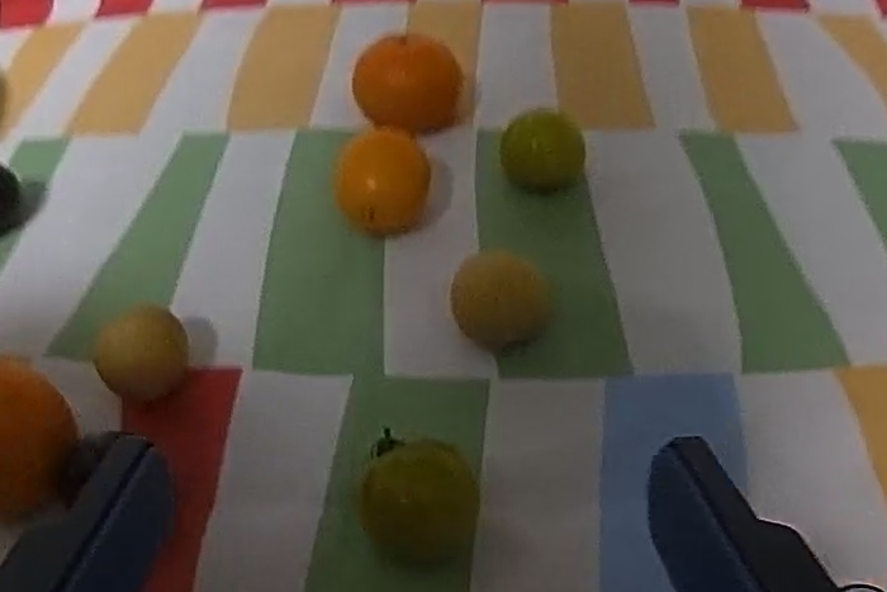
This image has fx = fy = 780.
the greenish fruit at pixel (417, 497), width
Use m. around 0.028 m
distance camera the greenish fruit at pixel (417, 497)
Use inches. around 6.6 in
